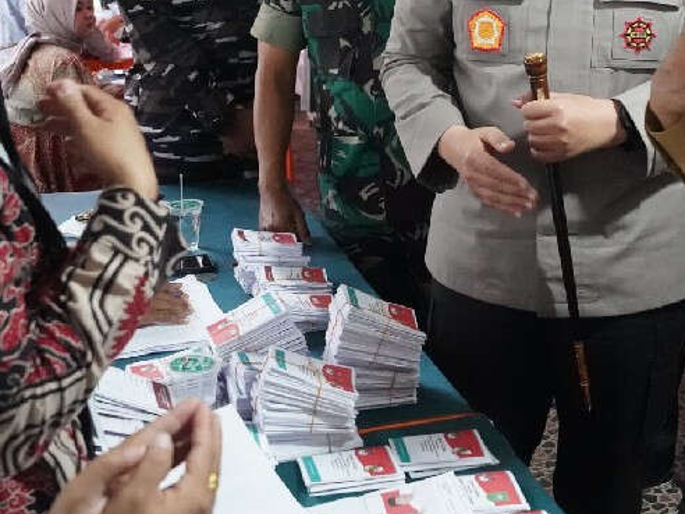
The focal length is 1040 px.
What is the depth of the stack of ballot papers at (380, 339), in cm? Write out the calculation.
Edge pixels: (359, 289), (359, 408)
Real size ≈ 20.4 cm
Apparent size = 408 - 289 = 119 px
Distance = focal length * real size / apparent size = 1040 * 20.4 / 119 = 178.3 cm
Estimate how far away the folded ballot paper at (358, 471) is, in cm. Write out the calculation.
Edge pixels: (301, 479), (400, 463)
Real size ≈ 14.9 cm
Apparent size = sqrt((400 - 301)^2 + (479 - 463)^2) = 100 px
Distance = focal length * real size / apparent size = 1040 * 14.9 / 100 = 155.0 cm
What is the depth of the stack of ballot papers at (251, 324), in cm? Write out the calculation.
Edge pixels: (207, 335), (303, 332)
Real size ≈ 17.7 cm
Apparent size = sqrt((303 - 207)^2 + (335 - 332)^2) = 96 px
Distance = focal length * real size / apparent size = 1040 * 17.7 / 96 = 191.8 cm
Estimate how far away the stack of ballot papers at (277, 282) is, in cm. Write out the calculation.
Edge pixels: (235, 279), (328, 275)
Real size ≈ 20.1 cm
Apparent size = sqrt((328 - 235)^2 + (279 - 275)^2) = 93 px
Distance = focal length * real size / apparent size = 1040 * 20.1 / 93 = 224.8 cm
